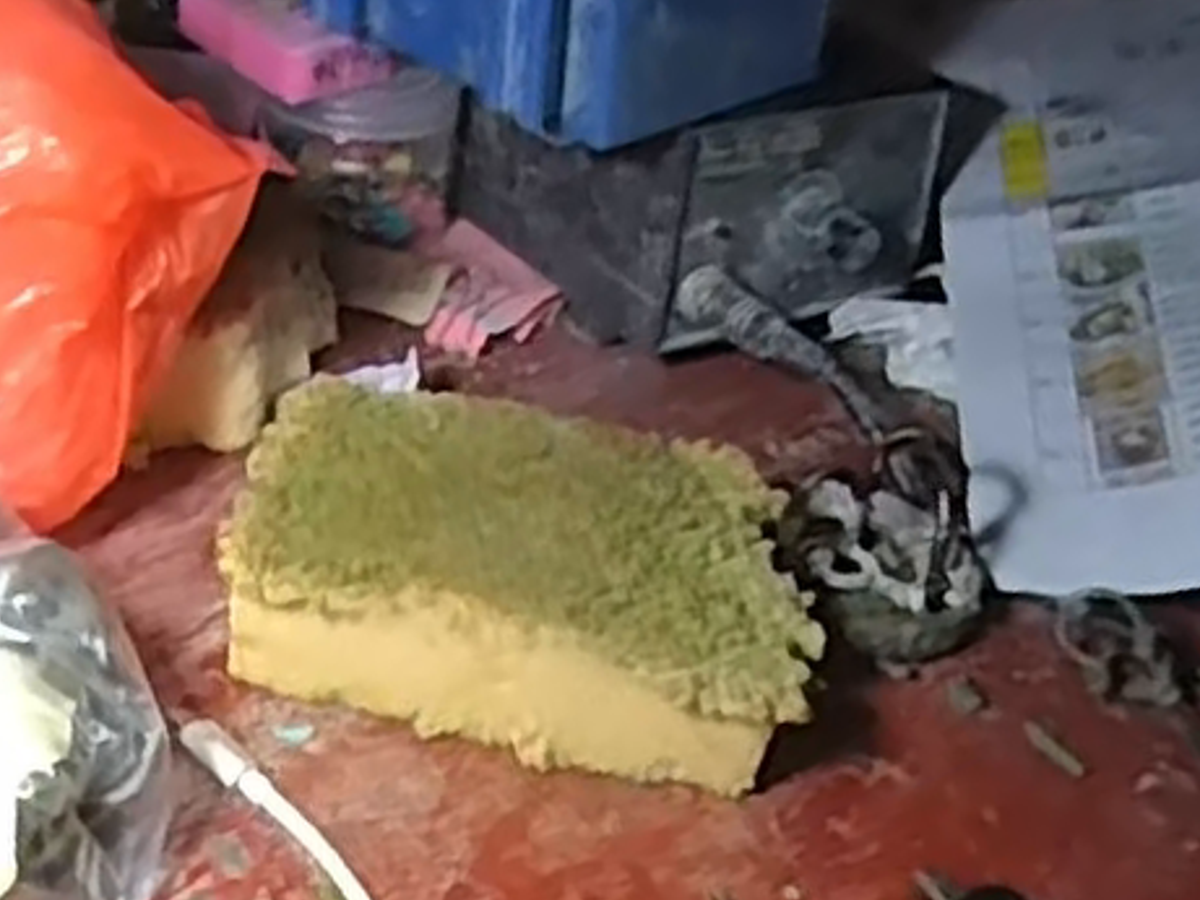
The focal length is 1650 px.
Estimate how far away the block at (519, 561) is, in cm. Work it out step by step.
Endpoints: (217, 526), (824, 652)
Real size: about 15.6 cm
Size in the image = sqrt((824 - 217)^2 + (652 - 526)^2) = 620 px
Distance from the camera = focal length * real size / size in the image = 1650 * 15.6 / 620 = 41.5 cm
